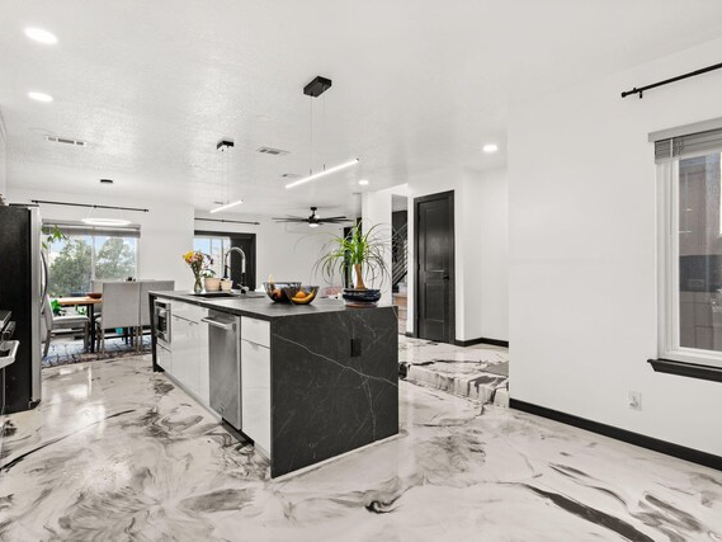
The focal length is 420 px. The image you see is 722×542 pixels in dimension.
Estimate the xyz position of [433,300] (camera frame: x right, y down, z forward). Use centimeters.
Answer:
(104, 42, 599)

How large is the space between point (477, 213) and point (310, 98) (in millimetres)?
3088

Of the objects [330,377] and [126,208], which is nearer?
[330,377]

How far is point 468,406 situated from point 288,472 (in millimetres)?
1741

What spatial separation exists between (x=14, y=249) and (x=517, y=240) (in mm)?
4150

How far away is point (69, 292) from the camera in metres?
7.75

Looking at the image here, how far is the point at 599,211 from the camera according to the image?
287 centimetres

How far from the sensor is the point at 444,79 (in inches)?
118

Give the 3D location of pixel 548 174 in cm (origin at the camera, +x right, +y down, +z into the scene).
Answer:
(145, -74, 318)

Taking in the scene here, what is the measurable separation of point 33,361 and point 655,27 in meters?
5.05

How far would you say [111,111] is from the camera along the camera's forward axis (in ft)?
12.0

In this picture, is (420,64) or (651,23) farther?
(420,64)

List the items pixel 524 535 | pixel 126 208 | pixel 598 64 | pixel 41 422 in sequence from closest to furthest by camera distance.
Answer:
pixel 524 535
pixel 598 64
pixel 41 422
pixel 126 208

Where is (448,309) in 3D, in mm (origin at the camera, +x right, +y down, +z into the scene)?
(1212, 523, 5739)

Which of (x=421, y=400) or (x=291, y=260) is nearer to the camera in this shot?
(x=421, y=400)

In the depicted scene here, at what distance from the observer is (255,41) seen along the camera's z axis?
251 centimetres

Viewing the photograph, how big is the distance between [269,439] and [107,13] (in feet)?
8.00

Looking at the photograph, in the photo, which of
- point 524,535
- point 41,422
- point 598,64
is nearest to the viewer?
point 524,535

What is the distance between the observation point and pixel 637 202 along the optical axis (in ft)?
8.76

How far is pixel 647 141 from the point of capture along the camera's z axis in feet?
8.61

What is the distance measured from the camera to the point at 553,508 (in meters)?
1.98

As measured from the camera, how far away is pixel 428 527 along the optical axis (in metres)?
1.86

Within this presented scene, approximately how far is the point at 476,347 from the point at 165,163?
4.62 meters
